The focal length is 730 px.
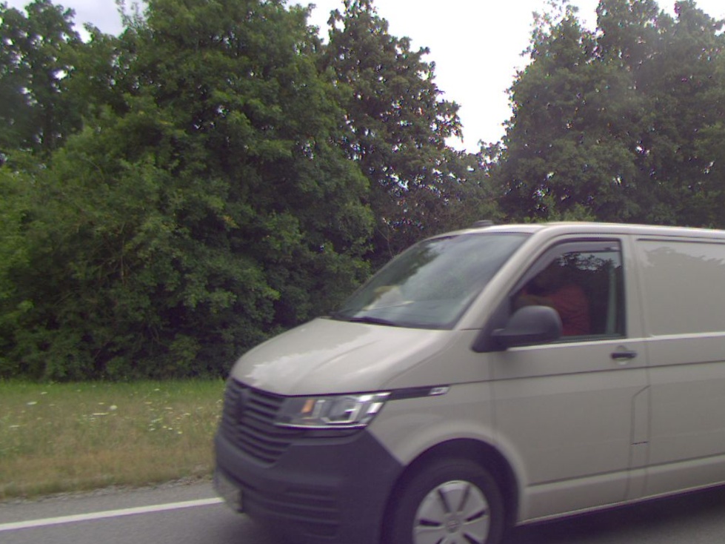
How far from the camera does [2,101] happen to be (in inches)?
2727

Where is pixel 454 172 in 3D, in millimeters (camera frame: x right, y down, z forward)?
(2890, -2966, 22588)

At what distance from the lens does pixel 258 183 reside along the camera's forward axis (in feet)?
60.9

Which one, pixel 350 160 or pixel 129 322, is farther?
pixel 350 160

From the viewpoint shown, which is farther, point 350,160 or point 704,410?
point 350,160

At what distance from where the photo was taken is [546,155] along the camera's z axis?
95.9 ft

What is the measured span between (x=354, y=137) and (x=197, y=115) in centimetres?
476

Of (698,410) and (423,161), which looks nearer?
(698,410)

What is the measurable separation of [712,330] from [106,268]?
594 inches

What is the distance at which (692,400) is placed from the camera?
437 cm

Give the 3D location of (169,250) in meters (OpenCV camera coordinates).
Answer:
(-4.23, -0.46, 16.82)

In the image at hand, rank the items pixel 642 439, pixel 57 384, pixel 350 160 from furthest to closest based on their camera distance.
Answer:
pixel 350 160, pixel 57 384, pixel 642 439

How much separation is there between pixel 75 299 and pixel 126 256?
1418mm

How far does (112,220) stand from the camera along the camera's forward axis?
51.9ft

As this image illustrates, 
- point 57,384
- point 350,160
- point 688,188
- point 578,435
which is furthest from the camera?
point 688,188

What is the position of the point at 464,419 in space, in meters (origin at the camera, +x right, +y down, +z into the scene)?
(0.61, 0.84, 4.27)

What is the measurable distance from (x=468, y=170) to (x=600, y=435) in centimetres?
1919

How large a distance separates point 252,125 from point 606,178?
502 inches

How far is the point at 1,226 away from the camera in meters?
17.0

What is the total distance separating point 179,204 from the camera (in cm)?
1637

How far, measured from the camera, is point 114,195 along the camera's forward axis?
16.0 meters

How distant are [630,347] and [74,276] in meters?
14.4

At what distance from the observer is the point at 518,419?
407 cm
